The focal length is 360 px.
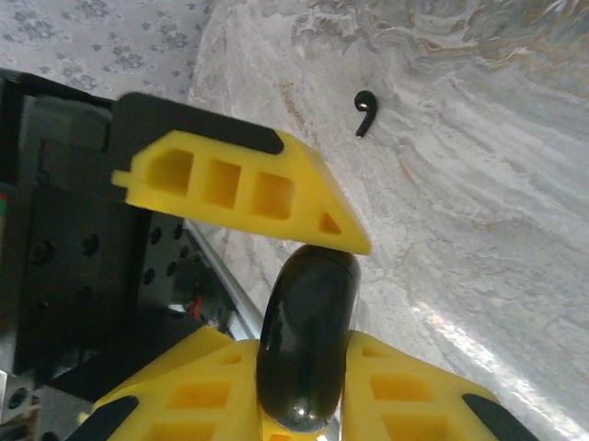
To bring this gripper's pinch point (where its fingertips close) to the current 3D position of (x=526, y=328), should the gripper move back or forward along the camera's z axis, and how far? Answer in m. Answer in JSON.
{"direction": "forward", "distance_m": 0.075}

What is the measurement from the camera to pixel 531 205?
172 mm

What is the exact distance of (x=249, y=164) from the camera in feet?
0.242

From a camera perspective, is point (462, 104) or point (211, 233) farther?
point (211, 233)

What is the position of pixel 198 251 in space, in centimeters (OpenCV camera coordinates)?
(-13.6, 4.3, 50.0)

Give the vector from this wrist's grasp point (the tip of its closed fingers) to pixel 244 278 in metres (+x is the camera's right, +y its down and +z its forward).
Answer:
(-0.058, 0.029, 0.303)

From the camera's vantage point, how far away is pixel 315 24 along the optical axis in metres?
0.332

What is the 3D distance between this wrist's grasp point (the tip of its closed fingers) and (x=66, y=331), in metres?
0.064

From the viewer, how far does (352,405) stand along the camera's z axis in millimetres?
66

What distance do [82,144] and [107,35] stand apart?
0.623m

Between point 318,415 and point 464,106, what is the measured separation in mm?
191

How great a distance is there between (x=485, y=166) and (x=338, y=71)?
0.158 m

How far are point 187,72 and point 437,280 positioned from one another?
1.976ft

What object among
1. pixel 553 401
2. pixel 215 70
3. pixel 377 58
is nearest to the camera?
pixel 553 401

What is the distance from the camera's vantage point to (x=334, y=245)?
82 millimetres

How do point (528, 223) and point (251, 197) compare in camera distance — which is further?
point (528, 223)

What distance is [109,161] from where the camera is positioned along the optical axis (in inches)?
2.89

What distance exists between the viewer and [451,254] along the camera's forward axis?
0.666ft

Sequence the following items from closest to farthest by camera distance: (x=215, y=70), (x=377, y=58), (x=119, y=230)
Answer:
1. (x=119, y=230)
2. (x=377, y=58)
3. (x=215, y=70)

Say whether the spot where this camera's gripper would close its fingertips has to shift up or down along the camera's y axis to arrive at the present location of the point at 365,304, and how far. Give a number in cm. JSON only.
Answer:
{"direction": "down", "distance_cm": 2.3}

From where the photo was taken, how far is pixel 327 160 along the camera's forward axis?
0.985 feet

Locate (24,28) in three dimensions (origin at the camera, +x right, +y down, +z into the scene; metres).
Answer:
(-0.393, -0.277, 0.516)

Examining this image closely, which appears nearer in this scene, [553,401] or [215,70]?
[553,401]

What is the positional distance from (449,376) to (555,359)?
12.6cm

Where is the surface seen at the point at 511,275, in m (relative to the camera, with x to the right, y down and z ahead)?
(0.106, 0.027, 0.176)

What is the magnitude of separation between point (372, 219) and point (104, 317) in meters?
0.186

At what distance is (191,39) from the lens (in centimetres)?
62.8
